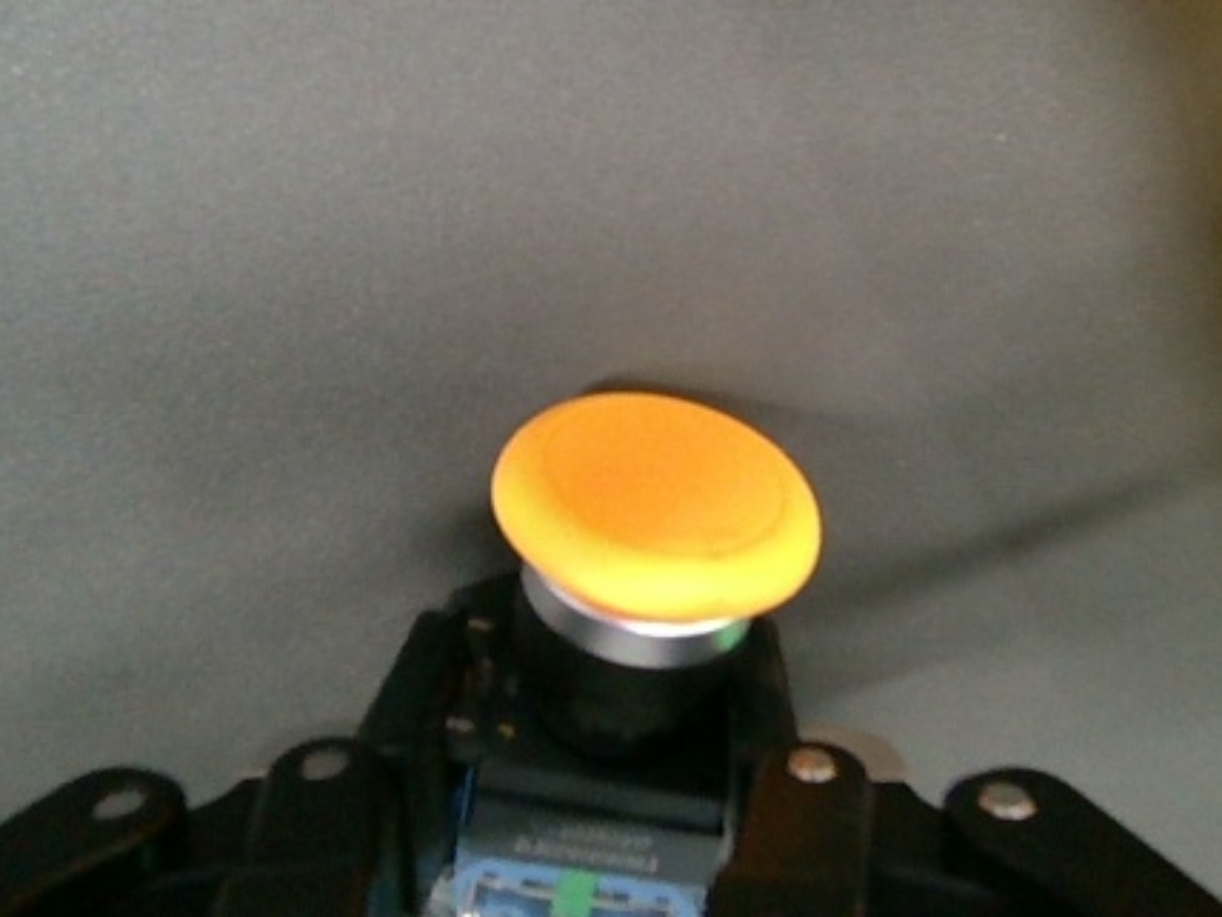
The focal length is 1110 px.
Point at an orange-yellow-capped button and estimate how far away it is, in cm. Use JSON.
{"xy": [646, 501], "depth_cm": 13.0}
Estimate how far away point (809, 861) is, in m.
0.10
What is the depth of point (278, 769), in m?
0.12
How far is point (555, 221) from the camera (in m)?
0.14
